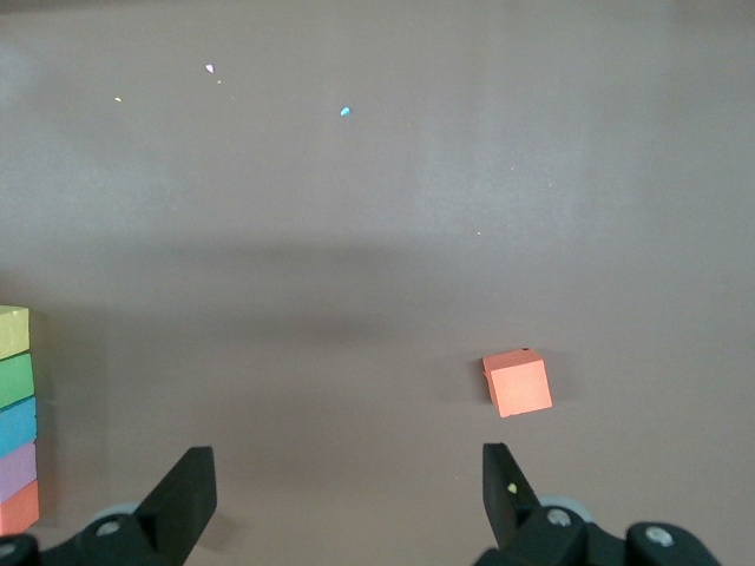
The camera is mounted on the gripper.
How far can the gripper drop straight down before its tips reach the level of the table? 42.3 cm
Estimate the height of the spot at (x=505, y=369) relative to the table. 5.8 cm
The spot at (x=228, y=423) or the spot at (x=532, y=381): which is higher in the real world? the spot at (x=532, y=381)
